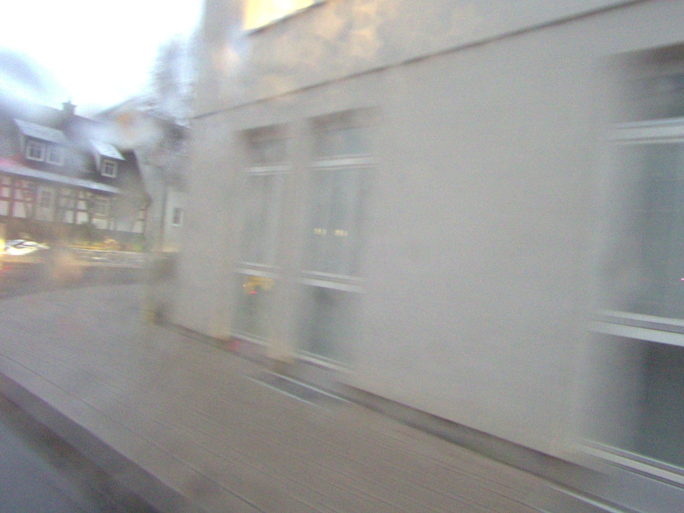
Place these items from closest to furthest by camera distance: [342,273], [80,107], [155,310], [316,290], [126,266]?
[342,273]
[316,290]
[80,107]
[155,310]
[126,266]

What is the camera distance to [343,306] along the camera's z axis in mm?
4496

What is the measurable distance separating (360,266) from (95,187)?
1150 inches

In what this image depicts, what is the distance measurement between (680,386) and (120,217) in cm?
3220

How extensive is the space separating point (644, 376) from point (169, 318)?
6.01m

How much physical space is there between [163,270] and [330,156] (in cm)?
432

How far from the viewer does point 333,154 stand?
4922mm

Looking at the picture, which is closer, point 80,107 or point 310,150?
point 310,150

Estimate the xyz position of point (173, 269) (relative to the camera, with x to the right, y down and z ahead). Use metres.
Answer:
(-2.93, 0.22, 7.49)

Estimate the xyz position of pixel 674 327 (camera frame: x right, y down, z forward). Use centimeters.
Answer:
(215, 44, 262)

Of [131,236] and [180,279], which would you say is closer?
[180,279]

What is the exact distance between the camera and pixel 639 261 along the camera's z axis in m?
2.83

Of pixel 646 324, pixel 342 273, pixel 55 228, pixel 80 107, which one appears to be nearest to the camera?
pixel 646 324

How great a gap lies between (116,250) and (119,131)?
2333cm

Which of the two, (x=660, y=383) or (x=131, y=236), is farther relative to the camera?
(x=131, y=236)

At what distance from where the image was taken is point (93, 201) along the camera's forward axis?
92.6 ft

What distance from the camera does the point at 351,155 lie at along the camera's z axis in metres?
4.66

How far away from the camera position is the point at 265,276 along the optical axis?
17.5ft

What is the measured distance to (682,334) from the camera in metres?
2.59

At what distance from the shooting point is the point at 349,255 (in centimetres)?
477

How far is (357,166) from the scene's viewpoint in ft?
14.9

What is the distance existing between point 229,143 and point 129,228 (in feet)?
91.0

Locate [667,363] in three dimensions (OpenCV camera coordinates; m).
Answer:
(2.25, 0.71, 2.80)
